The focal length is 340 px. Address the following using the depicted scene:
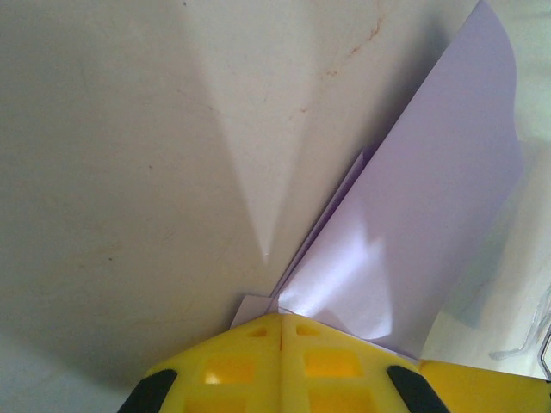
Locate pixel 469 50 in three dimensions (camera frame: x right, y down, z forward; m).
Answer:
(0.068, -0.055, 0.118)

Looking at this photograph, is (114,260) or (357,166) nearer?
(114,260)

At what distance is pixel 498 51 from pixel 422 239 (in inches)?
3.12

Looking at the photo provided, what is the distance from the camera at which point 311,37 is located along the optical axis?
76 mm

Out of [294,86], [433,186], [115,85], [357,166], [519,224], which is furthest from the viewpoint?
[519,224]

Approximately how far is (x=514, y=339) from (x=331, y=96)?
0.30 metres

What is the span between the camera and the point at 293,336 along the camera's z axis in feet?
0.25

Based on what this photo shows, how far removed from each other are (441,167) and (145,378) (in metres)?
0.12

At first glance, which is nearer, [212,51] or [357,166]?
[212,51]

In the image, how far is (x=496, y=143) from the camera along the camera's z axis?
0.15 m

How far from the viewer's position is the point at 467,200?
0.15 meters

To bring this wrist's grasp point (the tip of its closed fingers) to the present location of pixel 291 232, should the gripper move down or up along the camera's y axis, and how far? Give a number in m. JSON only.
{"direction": "up", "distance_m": 0.028}

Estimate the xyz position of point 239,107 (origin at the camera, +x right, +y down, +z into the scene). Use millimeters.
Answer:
(-7, -20, 70)

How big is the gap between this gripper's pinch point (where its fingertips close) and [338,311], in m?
0.02

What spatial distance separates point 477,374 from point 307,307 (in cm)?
6.7

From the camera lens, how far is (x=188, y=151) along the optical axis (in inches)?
2.58

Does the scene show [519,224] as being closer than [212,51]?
No

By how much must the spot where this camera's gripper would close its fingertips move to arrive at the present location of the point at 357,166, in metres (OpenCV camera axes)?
(0.022, -0.046, 0.004)

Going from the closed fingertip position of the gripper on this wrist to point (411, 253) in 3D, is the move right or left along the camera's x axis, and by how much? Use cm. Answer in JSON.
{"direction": "right", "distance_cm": 5.1}

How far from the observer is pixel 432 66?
10.7cm

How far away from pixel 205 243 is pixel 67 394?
3.8cm

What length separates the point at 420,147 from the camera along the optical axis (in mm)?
116

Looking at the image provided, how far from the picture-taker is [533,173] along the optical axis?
0.20 metres

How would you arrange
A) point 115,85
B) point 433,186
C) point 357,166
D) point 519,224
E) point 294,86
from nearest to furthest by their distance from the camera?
point 115,85, point 294,86, point 357,166, point 433,186, point 519,224

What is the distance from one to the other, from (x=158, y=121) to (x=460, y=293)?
174 mm

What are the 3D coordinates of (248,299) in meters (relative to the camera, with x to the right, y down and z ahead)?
(-0.007, 0.024, 0.085)

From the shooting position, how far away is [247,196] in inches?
3.02
